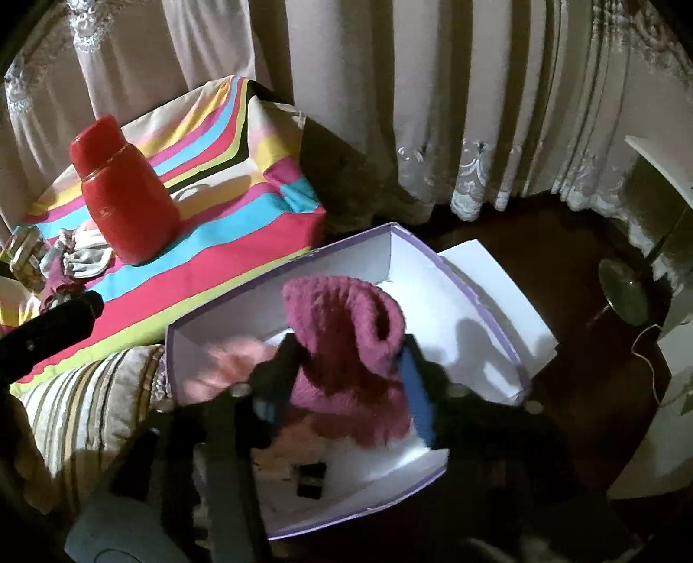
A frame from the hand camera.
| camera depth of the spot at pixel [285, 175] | 37.7 centimeters. |
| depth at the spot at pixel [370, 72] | 54.6 centimeters. |
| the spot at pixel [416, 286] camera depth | 33.3 centimeters. |
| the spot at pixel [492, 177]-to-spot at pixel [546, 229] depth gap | 21.0 centimeters. |
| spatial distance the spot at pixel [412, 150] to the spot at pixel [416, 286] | 59.9 centimeters. |
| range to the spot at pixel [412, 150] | 76.5 centimeters. |
